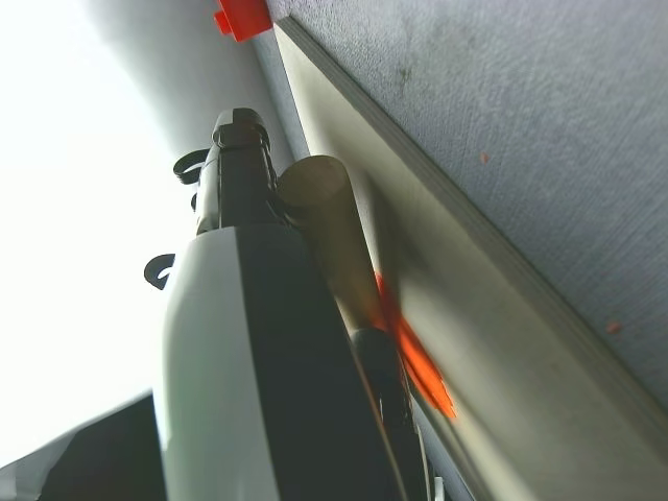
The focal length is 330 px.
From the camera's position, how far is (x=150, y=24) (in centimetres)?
20.6

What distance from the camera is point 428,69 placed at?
0.230ft

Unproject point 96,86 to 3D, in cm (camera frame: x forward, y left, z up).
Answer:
(22.3, 17.7, 13.6)

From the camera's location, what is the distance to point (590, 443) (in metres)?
0.070

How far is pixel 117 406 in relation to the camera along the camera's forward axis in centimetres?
52.2

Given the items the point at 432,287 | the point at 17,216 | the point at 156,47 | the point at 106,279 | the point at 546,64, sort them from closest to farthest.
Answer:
the point at 546,64 → the point at 432,287 → the point at 156,47 → the point at 17,216 → the point at 106,279

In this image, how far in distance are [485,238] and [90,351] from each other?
504mm

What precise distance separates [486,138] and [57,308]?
0.451 m

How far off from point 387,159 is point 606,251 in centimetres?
6.3

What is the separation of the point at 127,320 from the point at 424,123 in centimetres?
44.0

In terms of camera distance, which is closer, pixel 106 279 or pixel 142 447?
pixel 106 279

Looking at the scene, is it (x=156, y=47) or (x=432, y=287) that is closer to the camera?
(x=432, y=287)

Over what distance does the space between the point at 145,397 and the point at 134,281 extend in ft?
0.901

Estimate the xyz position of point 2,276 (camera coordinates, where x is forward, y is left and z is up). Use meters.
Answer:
(0.299, 0.331, 0.002)

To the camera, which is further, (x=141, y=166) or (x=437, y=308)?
(x=141, y=166)

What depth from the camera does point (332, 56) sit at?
0.113 metres

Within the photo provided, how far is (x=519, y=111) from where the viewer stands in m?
0.054

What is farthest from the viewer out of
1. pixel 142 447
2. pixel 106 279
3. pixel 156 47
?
pixel 142 447

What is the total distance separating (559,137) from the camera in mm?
49

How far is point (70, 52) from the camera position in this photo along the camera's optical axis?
20.4cm

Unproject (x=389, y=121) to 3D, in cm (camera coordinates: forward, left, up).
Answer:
(9.5, -1.3, 4.6)

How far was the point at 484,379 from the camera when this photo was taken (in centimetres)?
11.2

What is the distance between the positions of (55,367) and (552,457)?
541 mm
